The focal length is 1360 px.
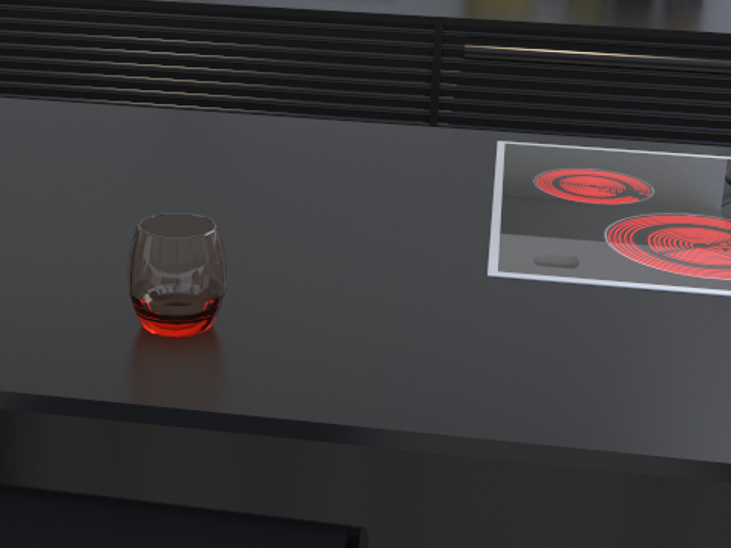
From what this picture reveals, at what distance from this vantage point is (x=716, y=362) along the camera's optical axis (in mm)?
1325

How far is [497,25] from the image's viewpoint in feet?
9.78

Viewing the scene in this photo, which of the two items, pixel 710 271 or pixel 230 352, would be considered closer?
pixel 230 352

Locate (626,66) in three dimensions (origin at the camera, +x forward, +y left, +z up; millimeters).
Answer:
(2996, -572, 457)

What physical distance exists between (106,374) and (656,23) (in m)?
2.08

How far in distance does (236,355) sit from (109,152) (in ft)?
2.30

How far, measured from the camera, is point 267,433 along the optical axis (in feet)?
3.86

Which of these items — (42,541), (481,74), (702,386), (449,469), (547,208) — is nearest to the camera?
(42,541)

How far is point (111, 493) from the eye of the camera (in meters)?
1.60

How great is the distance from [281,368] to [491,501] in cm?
39

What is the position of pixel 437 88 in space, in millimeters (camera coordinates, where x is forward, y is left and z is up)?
(3045, -162, 419)

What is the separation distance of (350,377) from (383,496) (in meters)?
0.34

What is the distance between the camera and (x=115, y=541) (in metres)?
1.19

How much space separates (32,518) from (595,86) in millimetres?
2074

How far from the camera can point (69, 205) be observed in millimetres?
1671

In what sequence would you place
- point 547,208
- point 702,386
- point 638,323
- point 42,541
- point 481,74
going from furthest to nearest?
point 481,74 > point 547,208 > point 638,323 > point 702,386 > point 42,541

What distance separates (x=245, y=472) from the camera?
1.57m

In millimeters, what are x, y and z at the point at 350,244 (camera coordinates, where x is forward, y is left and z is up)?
(1588, 18, 35)

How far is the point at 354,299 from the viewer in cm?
143

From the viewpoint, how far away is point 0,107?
2.10 m

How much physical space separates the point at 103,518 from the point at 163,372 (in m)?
0.14

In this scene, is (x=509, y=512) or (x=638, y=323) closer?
(x=638, y=323)
